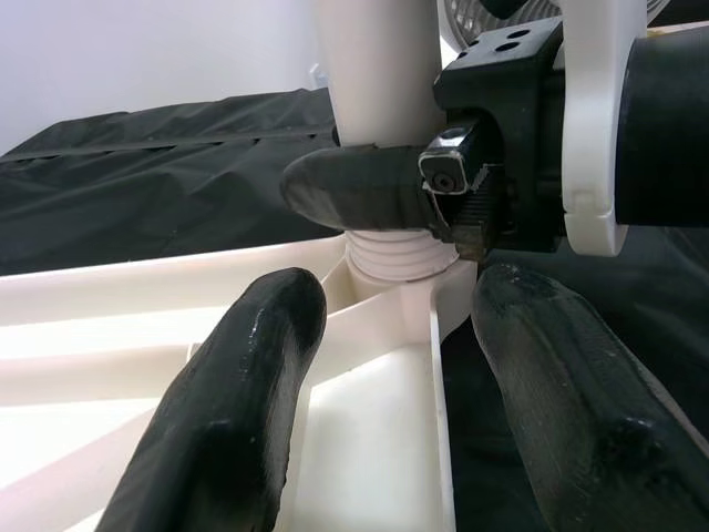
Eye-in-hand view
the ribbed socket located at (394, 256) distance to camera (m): 0.157
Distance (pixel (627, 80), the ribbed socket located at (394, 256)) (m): 0.085
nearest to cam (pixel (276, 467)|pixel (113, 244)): pixel (276, 467)
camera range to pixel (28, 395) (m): 0.186
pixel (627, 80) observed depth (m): 0.095
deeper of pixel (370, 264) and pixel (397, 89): pixel (370, 264)
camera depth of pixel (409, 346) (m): 0.173
